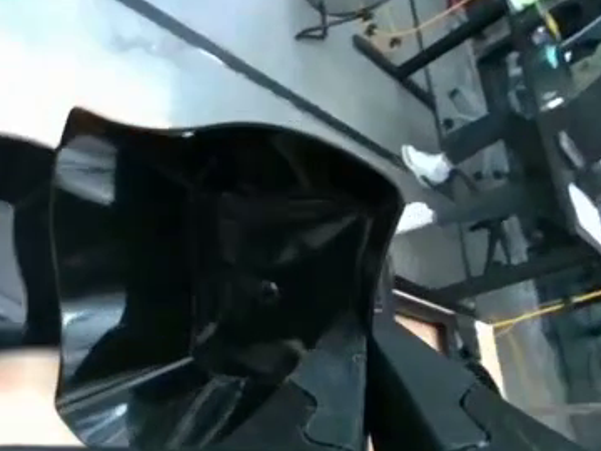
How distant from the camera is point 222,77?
2.105m

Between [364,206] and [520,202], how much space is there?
2.611 metres

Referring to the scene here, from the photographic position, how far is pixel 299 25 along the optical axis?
2.781 m

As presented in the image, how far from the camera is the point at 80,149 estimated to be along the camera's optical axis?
131 millimetres

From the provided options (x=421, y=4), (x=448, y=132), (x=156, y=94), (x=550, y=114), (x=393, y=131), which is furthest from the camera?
(x=421, y=4)

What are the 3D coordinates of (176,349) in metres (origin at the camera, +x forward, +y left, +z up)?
(0.132, 0.031, -0.031)

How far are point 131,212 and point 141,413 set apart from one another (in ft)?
0.158

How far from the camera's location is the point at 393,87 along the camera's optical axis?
3.395 m

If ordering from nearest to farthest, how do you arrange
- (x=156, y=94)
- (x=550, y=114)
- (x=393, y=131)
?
(x=156, y=94)
(x=550, y=114)
(x=393, y=131)

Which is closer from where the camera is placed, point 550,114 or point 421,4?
point 550,114

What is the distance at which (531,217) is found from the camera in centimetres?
241.8

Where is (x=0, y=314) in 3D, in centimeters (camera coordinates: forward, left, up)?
(21.5, 12.2, -3.6)

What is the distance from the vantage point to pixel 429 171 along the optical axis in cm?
320.3

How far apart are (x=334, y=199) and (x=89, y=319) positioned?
6.8 cm

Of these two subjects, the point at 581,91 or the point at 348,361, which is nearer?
the point at 348,361

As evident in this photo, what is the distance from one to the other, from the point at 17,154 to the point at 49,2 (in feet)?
5.388

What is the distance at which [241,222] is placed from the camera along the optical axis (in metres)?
0.128

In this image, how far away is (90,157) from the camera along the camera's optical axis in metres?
0.131

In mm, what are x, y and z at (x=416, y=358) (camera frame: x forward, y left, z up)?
(82, -18, -20)

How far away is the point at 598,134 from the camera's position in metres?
2.232

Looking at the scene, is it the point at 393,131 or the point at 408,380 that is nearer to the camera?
the point at 408,380

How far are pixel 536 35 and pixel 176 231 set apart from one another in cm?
297.2
